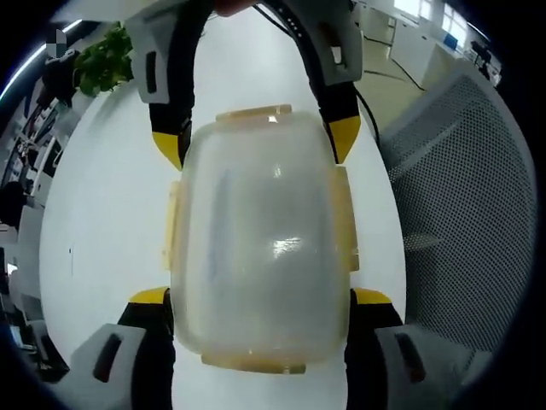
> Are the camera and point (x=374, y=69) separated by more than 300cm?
no
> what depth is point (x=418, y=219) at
The camera is 17cm from point (x=418, y=219).
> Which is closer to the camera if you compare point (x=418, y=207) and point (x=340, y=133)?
Point (x=340, y=133) is nearer the lens.
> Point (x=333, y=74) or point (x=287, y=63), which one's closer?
I'd say point (x=333, y=74).
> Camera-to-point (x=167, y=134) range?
Roughly 10cm from the viewpoint.
